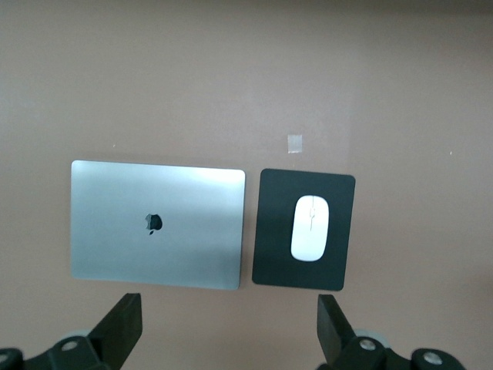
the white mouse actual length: 4.5 inches.
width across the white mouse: 2.3 inches.
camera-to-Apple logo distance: 20.4 inches.
